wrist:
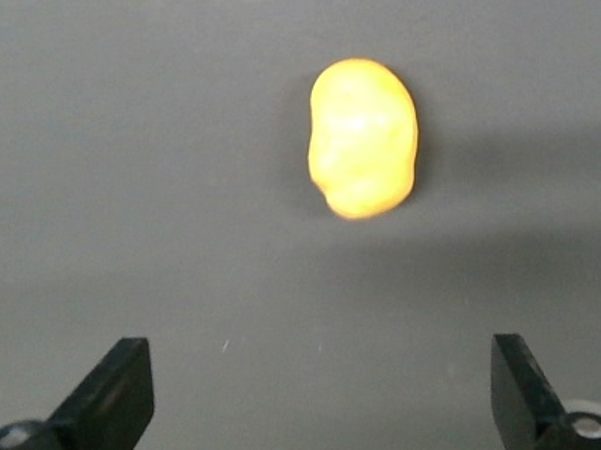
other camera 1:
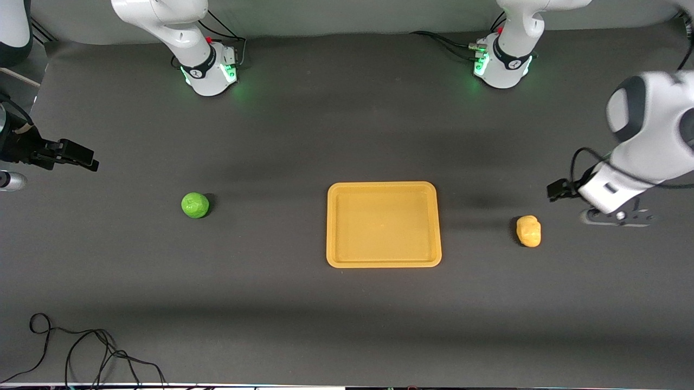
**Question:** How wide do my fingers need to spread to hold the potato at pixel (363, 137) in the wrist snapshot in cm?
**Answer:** 6

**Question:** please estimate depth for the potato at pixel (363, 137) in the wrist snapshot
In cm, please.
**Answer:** 33

